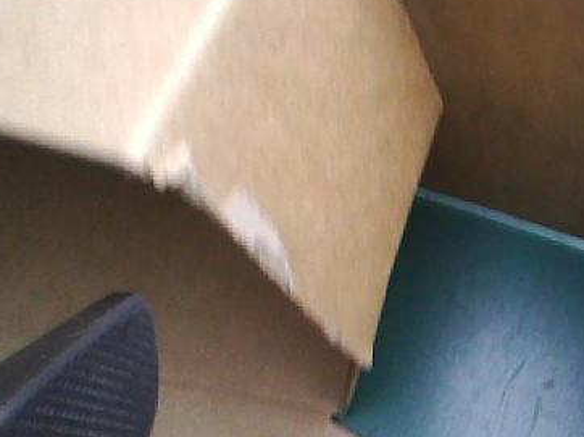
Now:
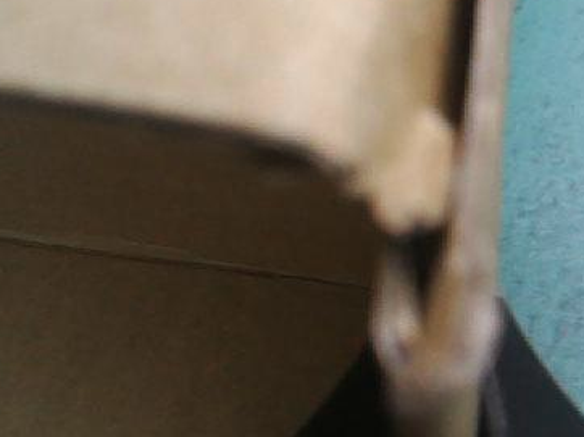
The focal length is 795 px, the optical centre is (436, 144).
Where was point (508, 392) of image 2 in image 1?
on the gripper
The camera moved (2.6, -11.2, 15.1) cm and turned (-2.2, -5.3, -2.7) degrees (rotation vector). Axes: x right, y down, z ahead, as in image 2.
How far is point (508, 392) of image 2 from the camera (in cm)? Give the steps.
In image 1: it moves with the camera, so can't triangulate
Depth ≈ 9.0 cm
